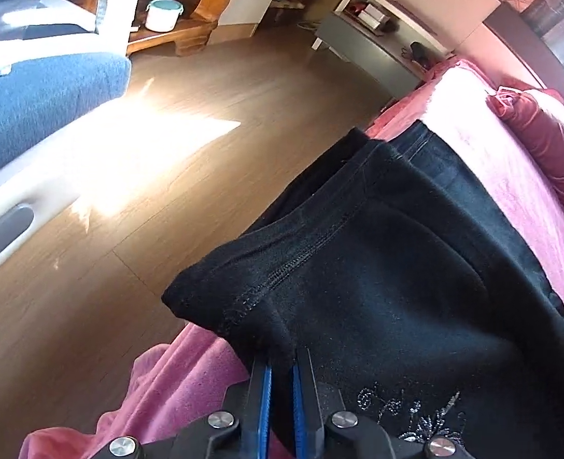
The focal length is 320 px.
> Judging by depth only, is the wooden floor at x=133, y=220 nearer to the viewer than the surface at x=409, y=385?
No
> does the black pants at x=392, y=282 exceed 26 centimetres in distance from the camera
No
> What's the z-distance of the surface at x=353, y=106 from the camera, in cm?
Approx. 127.5 centimetres
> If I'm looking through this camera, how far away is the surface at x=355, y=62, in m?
Approx. 1.322 metres
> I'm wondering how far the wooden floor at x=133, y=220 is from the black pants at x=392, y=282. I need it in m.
Approx. 0.592 metres
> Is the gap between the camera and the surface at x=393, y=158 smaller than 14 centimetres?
No
